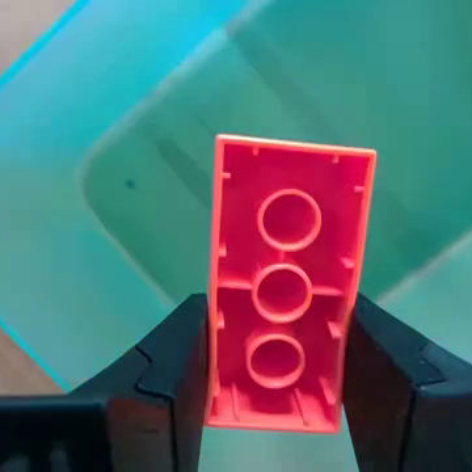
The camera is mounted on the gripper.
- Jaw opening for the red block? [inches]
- It measures about 1.2 inches.
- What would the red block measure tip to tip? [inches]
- Approximately 2.3 inches.
